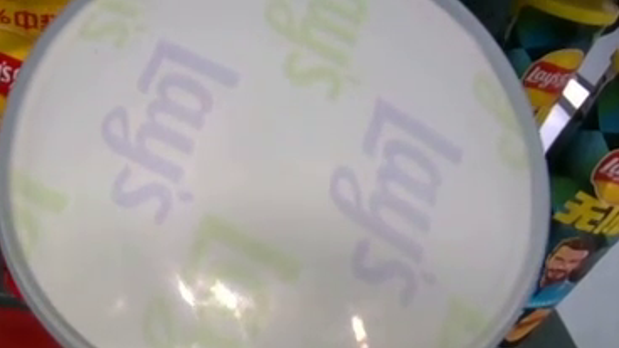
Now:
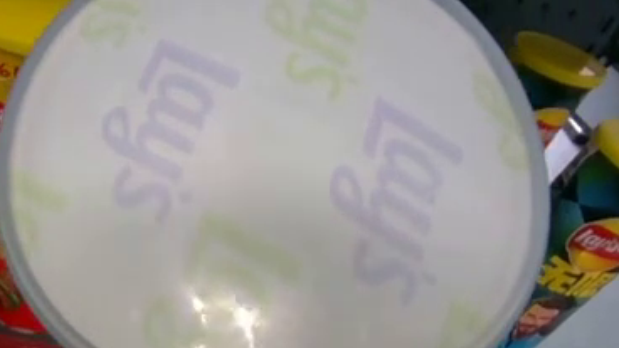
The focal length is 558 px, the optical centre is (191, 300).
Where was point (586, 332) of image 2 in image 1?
[612, 318]
